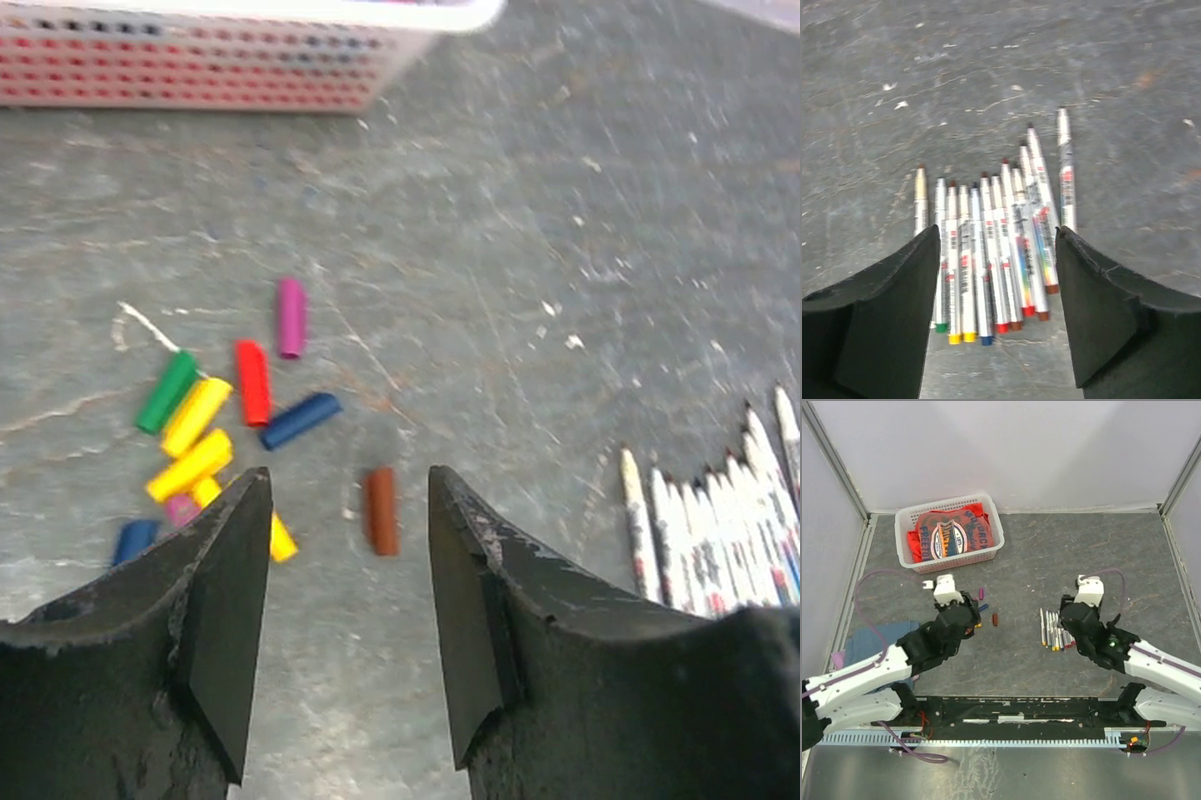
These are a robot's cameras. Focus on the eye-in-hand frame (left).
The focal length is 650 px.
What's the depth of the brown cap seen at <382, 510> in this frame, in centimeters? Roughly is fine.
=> 31
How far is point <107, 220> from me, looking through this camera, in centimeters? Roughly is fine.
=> 32
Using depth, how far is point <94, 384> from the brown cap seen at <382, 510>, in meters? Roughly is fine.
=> 0.15
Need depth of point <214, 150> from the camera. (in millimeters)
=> 351
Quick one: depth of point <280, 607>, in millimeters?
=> 287
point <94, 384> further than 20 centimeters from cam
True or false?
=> True.
